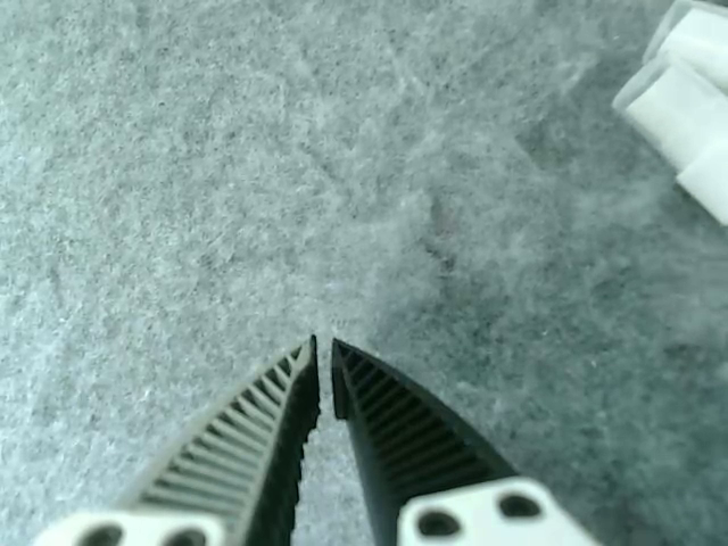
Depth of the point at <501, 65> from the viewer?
~15.4 cm
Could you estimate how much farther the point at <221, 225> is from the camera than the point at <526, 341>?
~2.6 cm
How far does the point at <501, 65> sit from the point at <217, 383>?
~13.1 cm
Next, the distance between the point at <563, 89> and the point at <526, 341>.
~7.3 cm
